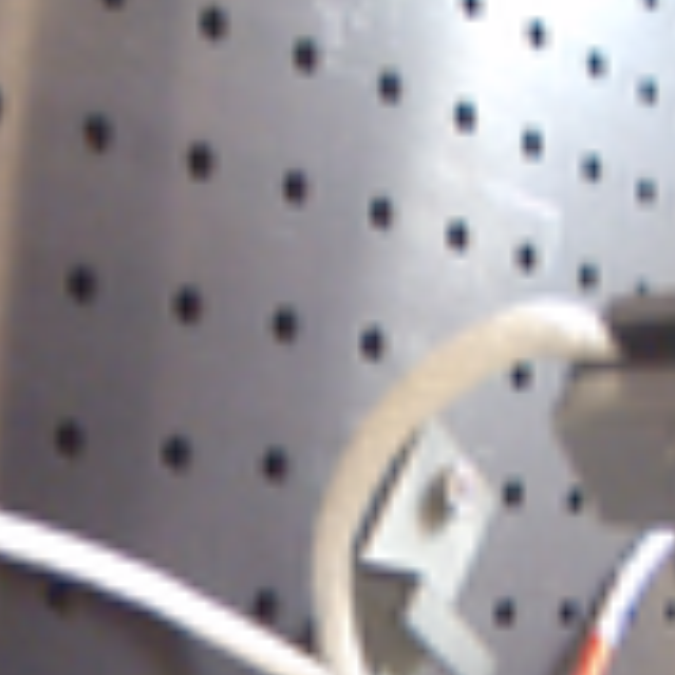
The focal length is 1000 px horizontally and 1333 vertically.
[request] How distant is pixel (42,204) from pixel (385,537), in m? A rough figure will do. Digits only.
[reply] 0.10
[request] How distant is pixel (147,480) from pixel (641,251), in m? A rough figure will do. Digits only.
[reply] 0.17
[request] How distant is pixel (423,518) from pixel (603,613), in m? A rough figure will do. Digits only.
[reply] 0.07
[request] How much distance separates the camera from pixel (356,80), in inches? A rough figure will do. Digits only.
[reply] 10
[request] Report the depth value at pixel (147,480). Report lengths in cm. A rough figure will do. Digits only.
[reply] 21
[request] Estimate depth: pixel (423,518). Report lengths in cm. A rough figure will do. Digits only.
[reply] 25
